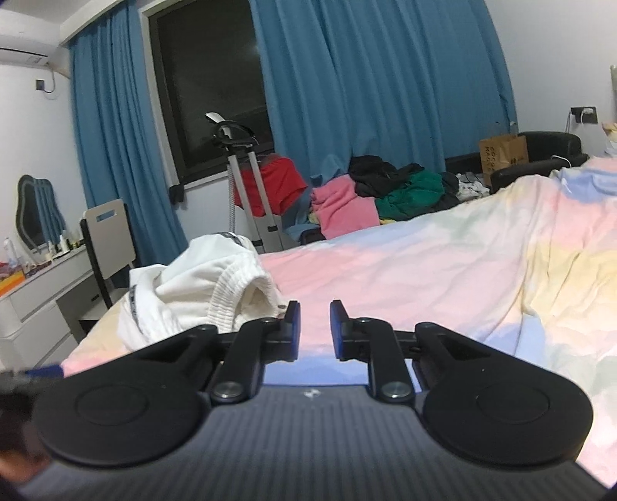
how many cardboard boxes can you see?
there's one cardboard box.
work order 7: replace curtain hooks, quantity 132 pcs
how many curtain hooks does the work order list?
it lists 132 pcs.
What's the camera's distance to the point located at [503, 154]?
about 3.9 feet
i need the depth for the bedspread located at [423, 277]
about 1.4 feet
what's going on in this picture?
it's a bedroom seen from behind a black gripper, with a pastel bedspread, piles of clothes, blue curtains and a white dressing table.
Where along the depth axis is the point at [127, 221], counting from the camera?
about 4.6 feet
how far apart the bedspread located at [423, 277] and the point located at [503, 154]
about 4.1 feet
